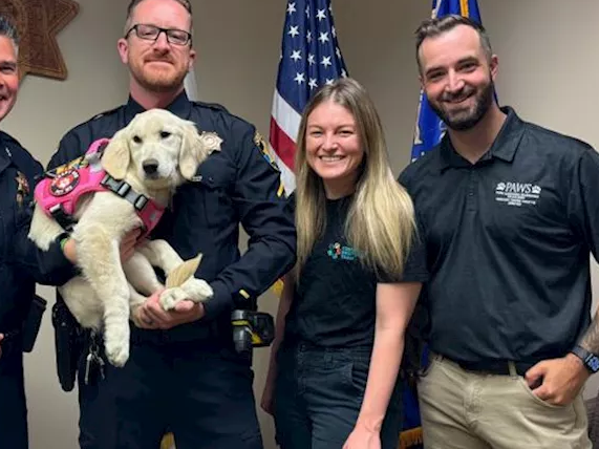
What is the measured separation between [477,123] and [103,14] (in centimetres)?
187

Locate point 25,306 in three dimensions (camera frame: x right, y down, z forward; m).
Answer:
(-0.85, 0.25, 2.11)

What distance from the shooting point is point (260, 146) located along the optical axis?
7.11 feet

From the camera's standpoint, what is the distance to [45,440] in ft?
10.0

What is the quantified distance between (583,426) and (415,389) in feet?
1.57

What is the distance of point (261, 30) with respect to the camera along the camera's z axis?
379 cm

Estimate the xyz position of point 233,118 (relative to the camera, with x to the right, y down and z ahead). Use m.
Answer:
(-0.21, -0.33, 2.23)

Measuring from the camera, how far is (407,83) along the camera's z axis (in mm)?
3835

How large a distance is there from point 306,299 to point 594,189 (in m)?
0.83

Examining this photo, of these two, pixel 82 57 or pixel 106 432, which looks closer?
pixel 106 432

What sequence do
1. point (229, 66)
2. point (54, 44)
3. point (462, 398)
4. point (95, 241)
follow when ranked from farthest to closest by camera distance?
1. point (229, 66)
2. point (54, 44)
3. point (462, 398)
4. point (95, 241)

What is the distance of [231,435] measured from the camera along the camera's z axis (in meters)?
1.96

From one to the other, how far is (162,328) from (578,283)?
46.1 inches

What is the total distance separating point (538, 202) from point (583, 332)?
0.39 metres

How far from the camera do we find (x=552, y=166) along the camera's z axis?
2066 mm

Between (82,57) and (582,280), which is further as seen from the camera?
(82,57)

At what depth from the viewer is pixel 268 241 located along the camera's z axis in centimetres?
201

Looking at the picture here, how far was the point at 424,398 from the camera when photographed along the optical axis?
217 centimetres

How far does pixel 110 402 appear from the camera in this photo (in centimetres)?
191

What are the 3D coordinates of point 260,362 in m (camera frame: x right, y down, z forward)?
(-0.22, 0.76, 3.86)

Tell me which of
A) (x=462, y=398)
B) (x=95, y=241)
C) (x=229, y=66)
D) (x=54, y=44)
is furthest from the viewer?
(x=229, y=66)

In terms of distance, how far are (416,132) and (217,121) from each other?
3.93 ft

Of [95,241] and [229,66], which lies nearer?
[95,241]
